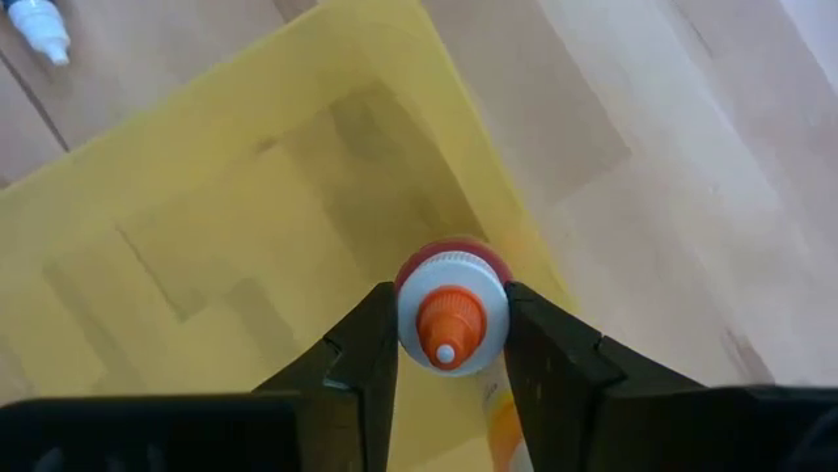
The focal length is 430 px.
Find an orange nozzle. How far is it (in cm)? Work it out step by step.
Location: (452, 314)
Opposite edges: (423, 351), (476, 298)
Span in the image = sqrt((476 - 423)^2 + (351 - 298)^2) = 75 px
Physical span: about 1.7 cm
Distance = focal length * physical span / span in the image = 430 * 1.7 / 75 = 9.7 cm
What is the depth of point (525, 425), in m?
0.094
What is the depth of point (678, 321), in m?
0.195
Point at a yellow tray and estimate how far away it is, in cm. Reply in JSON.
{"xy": [204, 236], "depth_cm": 20.1}
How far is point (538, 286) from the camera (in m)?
0.196
